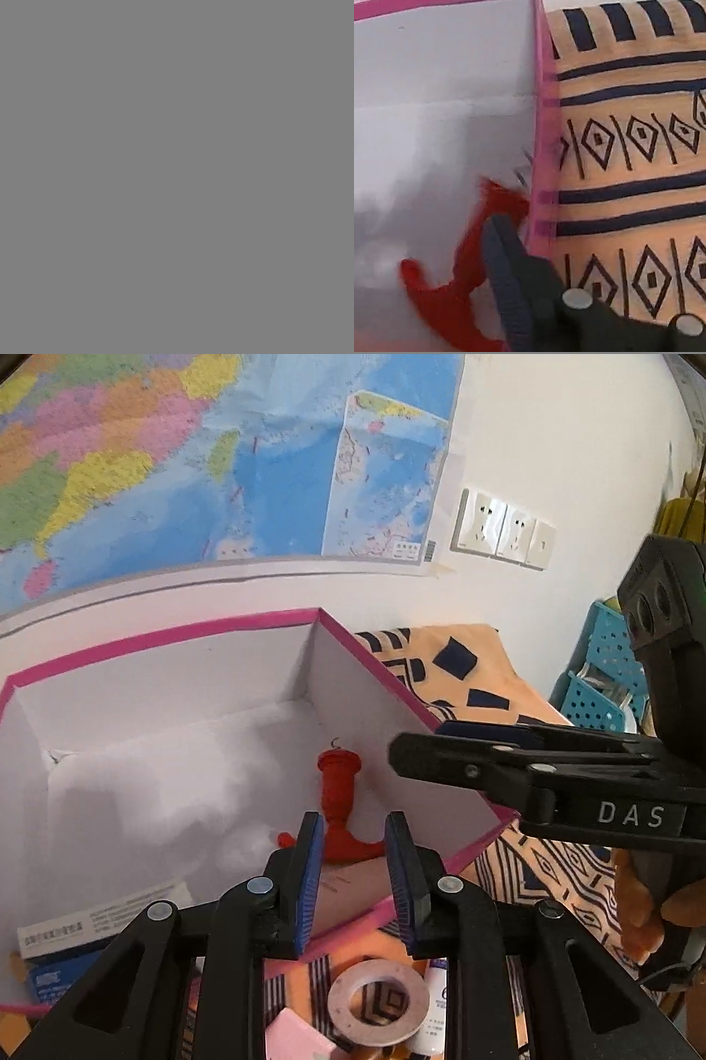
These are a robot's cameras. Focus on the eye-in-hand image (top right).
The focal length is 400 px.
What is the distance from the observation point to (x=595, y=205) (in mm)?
251

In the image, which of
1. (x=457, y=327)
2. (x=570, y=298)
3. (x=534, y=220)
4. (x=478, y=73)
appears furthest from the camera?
(x=478, y=73)

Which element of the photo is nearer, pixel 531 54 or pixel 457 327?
pixel 457 327

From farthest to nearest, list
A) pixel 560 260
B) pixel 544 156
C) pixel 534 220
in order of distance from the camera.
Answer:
pixel 560 260 → pixel 544 156 → pixel 534 220

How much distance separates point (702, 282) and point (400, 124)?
252mm

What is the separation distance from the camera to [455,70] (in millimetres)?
287

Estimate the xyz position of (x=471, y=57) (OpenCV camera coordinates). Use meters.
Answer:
(-0.040, -0.085, 0.275)

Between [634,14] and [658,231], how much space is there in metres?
0.14

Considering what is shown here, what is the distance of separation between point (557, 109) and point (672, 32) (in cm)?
10.0

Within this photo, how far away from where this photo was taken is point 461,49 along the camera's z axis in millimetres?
270

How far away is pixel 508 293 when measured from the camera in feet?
0.32

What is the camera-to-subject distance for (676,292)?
0.21m

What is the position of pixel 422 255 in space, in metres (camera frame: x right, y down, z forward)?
(-0.066, 0.051, 0.244)

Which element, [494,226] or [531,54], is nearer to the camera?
[494,226]

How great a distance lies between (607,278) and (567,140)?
0.331 ft

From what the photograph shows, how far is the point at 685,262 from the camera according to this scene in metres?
0.22

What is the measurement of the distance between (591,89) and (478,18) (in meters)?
0.10

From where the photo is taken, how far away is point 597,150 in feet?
0.89

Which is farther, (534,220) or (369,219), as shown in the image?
(369,219)

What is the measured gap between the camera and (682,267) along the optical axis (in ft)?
0.71

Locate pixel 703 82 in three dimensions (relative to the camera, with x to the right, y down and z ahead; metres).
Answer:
(0.133, -0.061, 0.272)

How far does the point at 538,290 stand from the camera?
0.294ft

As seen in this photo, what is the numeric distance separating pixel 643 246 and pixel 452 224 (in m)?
0.12
